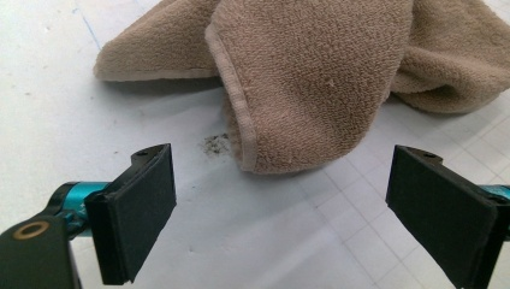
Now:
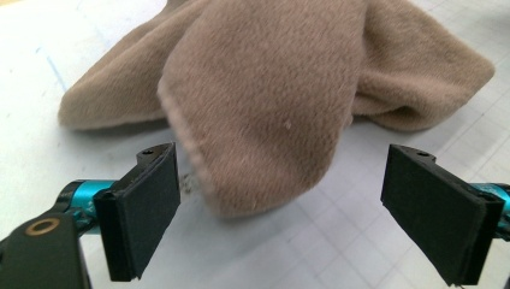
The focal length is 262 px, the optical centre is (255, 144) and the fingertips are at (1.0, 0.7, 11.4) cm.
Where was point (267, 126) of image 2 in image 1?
[310, 83]
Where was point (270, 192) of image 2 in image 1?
[306, 150]
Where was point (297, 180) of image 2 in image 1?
[333, 143]
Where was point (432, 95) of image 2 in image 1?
[476, 74]
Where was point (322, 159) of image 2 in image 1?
[362, 123]
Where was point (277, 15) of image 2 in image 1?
out of view
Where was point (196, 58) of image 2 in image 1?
[247, 6]
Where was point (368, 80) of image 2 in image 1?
[410, 54]
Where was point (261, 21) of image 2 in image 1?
out of view
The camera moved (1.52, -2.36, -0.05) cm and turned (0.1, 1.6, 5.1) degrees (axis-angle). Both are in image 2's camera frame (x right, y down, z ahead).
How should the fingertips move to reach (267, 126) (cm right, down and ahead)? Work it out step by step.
Same point in image 1: (310, 83)
Lens distortion: small
Without the rotation = (310, 83) rotated by (-0.1, -1.6, -5.1) degrees = (297, 79)
Parallax in y = 79 − 126 = -47 px
Pixels from centre = 79 − 144 = -65 px
Depth = (focal length × move down − pixels from centre × move ahead) / parallax = (262 × (-2.36) − (-65) × (-0.05)) / (-47) = (-618.32 − 3.25) / (-47) = -621.57 / (-47) = 13.2 cm
Right of the camera = (x − centre x) × depth / focal length = (267 − 255) × 13.2 / 262 = 0.6 cm
Down from the camera = (y − centre y) × depth / focal length = (126 − 144) × 13.2 / 262 = -0.9 cm
From the fingertips = (right, down, depth) − fingertips = (0.6, -0.9, 13.2) − (1.0, 0.7, 11.4) = (-0.4, -1.6, 1.8) cm
Would closing now pinch that exact spot? no
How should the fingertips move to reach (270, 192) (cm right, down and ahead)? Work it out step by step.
Same point in image 1: (306, 150)
Lens distortion: small
Without the rotation = (306, 150) rotated by (-0.1, -1.6, -5.1) degrees = (299, 146)
Parallax in y = 146 − 192 = -46 px
Pixels from centre = 146 − 144 = 2 px
Depth = (focal length × move down − pixels from centre × move ahead) / parallax = (262 × (-2.36) − 2 × (-0.05)) / (-46) = (-618.32 − (-0.1)) / (-46) = -618.22 / (-46) = 13.4 cm
Right of the camera = (x − centre x) × depth / focal length = (270 − 255) × 13.4 / 262 = 0.8 cm
Down from the camera = (y − centre y) × depth / focal length = (192 − 144) × 13.4 / 262 = 2.5 cm
From the fingertips = (right, down, depth) − fingertips = (0.8, 2.5, 13.4) − (1.0, 0.7, 11.4) = (-0.2, 1.8, 2.0) cm
Would closing now pinch that exact spot? no
